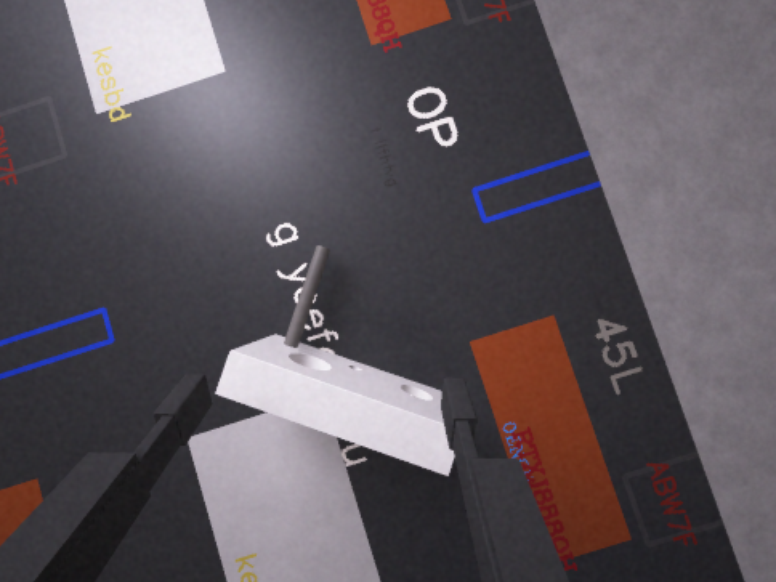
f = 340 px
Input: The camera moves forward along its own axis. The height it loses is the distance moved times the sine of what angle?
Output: 89°
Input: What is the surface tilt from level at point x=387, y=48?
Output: 0°
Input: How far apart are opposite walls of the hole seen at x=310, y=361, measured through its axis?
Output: 25 mm
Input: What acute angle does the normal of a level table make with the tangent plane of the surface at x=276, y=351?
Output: 0°
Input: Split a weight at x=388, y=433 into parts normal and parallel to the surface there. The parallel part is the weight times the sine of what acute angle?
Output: 0°
